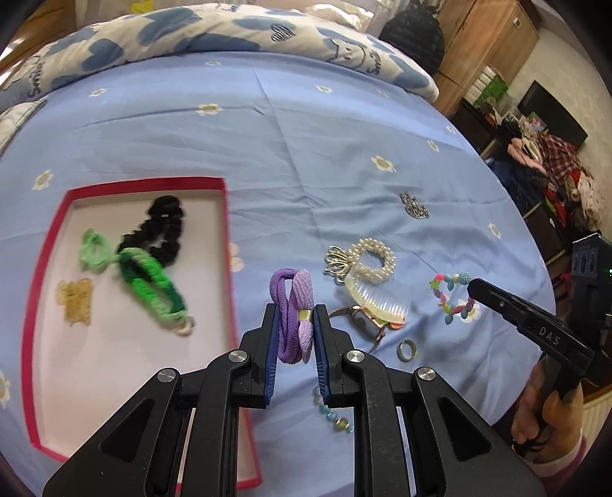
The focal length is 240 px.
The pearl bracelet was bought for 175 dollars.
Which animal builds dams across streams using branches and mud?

Beavers build dams from branches and mud.

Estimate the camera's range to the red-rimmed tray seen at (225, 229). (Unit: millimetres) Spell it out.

two hundred twenty millimetres

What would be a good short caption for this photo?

Gripper sorting hair ties and jewellery on a bed

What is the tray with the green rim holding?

The tray's rim is red, not green; it holds hair accessories.

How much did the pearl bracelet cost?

The pearl bracelet cost 175 dollars.

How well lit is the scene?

The bed is lit evenly enough that the items on it are easy to make out.

